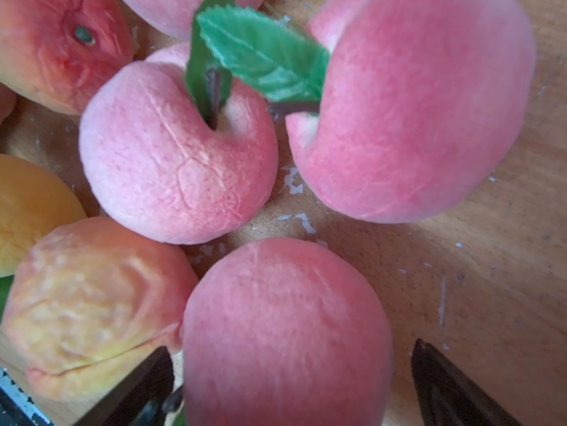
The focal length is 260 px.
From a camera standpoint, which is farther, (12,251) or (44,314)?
(12,251)

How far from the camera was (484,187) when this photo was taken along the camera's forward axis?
0.115 metres

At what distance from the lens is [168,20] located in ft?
0.402

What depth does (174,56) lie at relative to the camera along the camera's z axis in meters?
0.094

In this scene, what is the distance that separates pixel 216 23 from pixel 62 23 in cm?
10.3

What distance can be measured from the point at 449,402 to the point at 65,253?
0.439ft

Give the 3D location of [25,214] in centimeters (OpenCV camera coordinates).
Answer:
(-12.2, 0.1, 12.9)

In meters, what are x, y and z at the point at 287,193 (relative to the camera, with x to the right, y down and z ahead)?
(0.002, -0.010, 0.140)

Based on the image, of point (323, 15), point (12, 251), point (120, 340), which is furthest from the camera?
point (12, 251)

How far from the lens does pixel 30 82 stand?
5.04 inches

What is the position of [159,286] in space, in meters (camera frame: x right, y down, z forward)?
(-0.050, 0.028, 0.109)

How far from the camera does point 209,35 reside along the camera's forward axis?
7.8 centimetres

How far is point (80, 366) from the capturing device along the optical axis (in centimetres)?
10.1

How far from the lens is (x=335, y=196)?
0.083m

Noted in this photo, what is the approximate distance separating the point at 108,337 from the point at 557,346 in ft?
0.581

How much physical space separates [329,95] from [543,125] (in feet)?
0.365

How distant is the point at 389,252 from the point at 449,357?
0.049 meters

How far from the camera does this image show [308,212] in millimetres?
136

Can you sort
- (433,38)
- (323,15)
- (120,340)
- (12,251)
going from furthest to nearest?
(12,251)
(120,340)
(323,15)
(433,38)

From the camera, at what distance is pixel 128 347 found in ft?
0.338

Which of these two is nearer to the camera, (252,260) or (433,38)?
(433,38)

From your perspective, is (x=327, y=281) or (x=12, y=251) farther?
(x=12, y=251)

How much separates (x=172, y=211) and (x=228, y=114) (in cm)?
3.8
